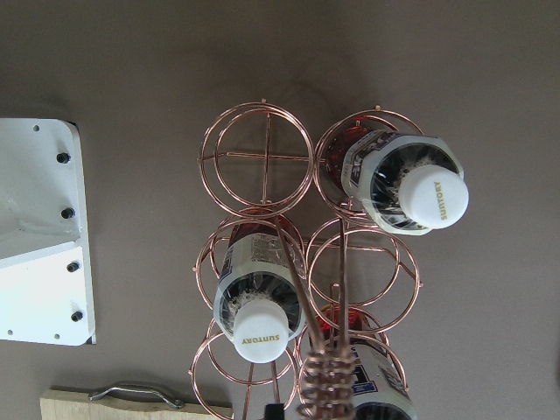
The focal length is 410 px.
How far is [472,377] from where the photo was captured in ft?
1.486

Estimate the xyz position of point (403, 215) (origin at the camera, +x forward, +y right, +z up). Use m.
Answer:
(0.233, 0.071, -0.002)

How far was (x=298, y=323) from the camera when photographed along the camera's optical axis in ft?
0.816

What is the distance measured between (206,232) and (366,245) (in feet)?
0.565

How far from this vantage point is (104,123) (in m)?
0.429

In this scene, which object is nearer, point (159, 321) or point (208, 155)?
point (208, 155)

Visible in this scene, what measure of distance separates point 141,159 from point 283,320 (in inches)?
11.13

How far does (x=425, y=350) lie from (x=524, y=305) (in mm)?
113

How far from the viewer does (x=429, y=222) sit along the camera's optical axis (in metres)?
0.212

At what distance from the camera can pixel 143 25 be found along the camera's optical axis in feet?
1.324

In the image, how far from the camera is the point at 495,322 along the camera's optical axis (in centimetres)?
43.6

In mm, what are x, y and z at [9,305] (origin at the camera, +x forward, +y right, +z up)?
(480, -321, -111)

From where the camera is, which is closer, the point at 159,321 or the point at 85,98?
the point at 85,98

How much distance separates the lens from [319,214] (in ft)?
1.408

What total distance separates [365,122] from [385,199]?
18.5cm

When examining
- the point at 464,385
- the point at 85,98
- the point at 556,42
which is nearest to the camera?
the point at 556,42

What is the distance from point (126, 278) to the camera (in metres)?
0.468

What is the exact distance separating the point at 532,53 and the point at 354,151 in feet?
0.712

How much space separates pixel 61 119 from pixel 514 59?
0.457 m

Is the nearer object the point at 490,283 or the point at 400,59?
the point at 400,59

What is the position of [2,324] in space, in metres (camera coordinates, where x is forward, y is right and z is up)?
(0.488, -0.335, -0.135)

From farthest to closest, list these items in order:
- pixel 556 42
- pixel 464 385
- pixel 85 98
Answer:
pixel 464 385
pixel 85 98
pixel 556 42

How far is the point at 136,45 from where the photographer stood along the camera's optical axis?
40.8 centimetres
